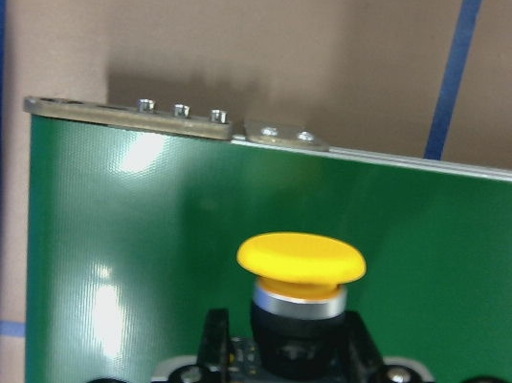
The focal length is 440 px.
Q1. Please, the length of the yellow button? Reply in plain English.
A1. It's about 1.6 inches long.

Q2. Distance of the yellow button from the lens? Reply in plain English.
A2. 5.5 inches.

